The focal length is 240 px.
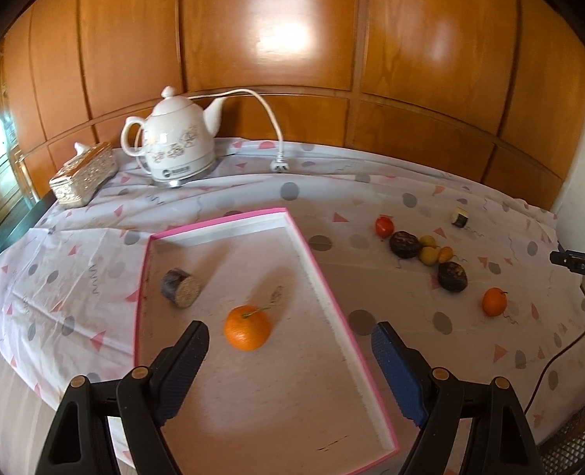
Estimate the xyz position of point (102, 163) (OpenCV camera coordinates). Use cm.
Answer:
(-47.9, -20.2, 44.6)

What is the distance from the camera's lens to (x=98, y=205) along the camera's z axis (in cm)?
38.6

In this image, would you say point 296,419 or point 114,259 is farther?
point 114,259

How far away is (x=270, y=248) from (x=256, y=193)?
11.9cm

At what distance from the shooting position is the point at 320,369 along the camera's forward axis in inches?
7.39

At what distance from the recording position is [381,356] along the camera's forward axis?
93 millimetres

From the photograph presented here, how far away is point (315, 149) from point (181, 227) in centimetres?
33.9

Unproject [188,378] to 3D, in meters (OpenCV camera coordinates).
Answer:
(-0.042, 0.056, 0.078)

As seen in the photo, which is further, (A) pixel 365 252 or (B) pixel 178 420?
(A) pixel 365 252

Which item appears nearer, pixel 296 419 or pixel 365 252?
pixel 296 419

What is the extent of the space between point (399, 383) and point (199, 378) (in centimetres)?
17.6

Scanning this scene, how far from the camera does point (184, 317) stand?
22.1 centimetres

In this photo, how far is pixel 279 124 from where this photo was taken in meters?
0.500

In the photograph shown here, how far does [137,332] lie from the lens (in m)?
0.176

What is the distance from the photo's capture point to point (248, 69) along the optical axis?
1.373 feet

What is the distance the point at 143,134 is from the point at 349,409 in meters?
0.540

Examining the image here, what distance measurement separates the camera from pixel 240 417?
152 mm
